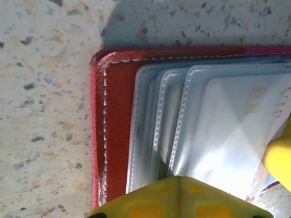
* **the red cover at <116, 116> lateral offset relative to the gripper (inches):** left by 0.7
* **wrist-cam vertical offset from the gripper axis to the pale credit card at <241, 122> (inches):** up by 0.8
* **fingertips to the pale credit card at <241, 122> along approach axis (inches):** 0.6
* **L/R of the pale credit card at <241, 122> w.r.t. gripper:** right
